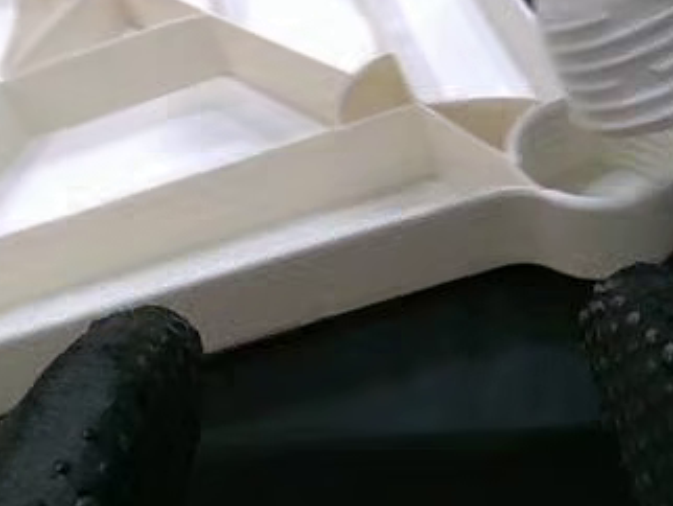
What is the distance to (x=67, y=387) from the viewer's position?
7.6 cm

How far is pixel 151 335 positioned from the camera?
0.088 meters

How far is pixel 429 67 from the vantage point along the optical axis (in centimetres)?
27.9

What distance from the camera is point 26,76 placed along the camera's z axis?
321 millimetres

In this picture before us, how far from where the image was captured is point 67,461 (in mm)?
67

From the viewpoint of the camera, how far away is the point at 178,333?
94 millimetres

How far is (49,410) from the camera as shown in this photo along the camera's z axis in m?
0.073

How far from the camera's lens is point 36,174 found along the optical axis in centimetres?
30.8

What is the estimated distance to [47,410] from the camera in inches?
2.86
